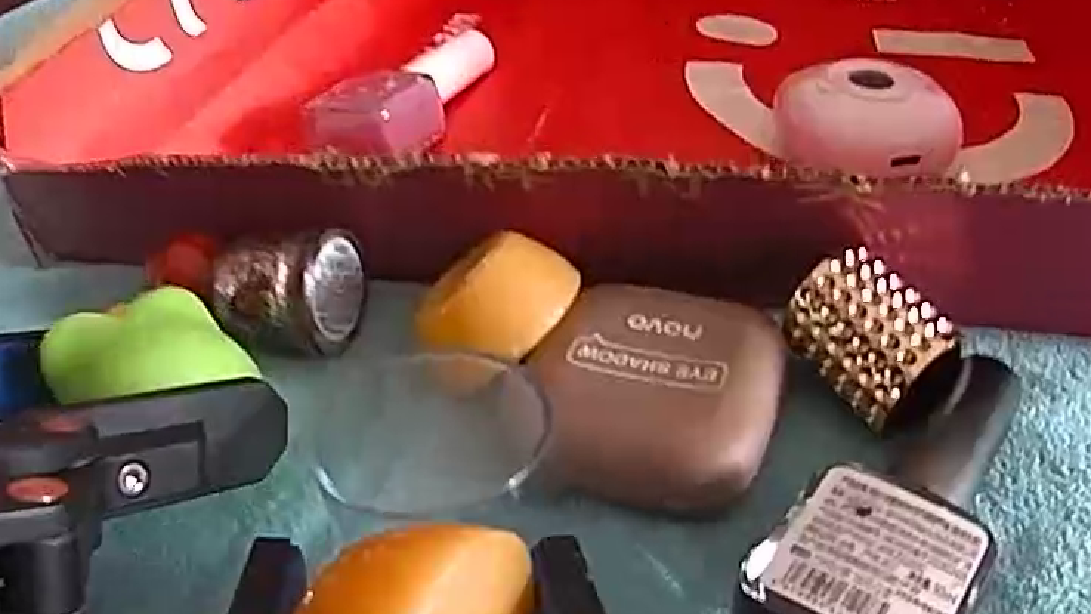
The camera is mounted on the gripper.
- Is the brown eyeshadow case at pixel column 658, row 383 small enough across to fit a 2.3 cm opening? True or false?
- false
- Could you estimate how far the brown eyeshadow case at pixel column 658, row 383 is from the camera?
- 15.7 cm
